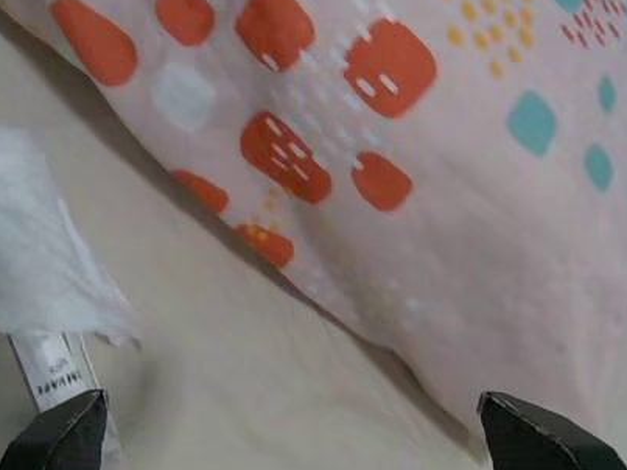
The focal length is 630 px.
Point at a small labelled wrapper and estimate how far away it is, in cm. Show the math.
Location: (56, 371)
Edges: (24, 375), (86, 350)
Span in pixels = sqrt((86 - 24)^2 + (375 - 350)^2) = 67 px
Physical span: about 2.7 cm
Depth = focal length * physical span / span in pixels = 630 * 2.7 / 67 = 25.4 cm
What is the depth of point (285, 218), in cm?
30.2
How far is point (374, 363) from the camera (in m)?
0.39
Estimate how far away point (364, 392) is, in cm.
37.5
